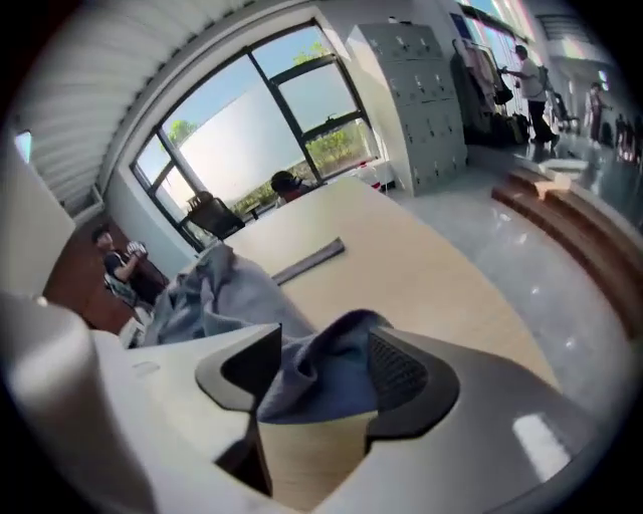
Input: Give me the depth of the cuff located at (332, 366). Tell me briefly.
Output: Depth: 11.5 cm.
Input: How far off is the spot at pixel (444, 246) from whoever took this picture? Tell me briefly.
Output: The spot at pixel (444, 246) sits about 14.7 cm away.
Input: Could you check if the spot at pixel (263, 162) is closer to the camera than 110 cm? True or false?
Output: False.
Input: Give me the range from the camera to the spot at pixel (360, 298). Tell me briefly.
Output: Its depth is about 15.2 cm.
Input: Please tell me whether the spot at pixel (330, 133) or the spot at pixel (414, 219) is farther from the camera. Tell me briefly.
Output: The spot at pixel (330, 133) sits farther back.
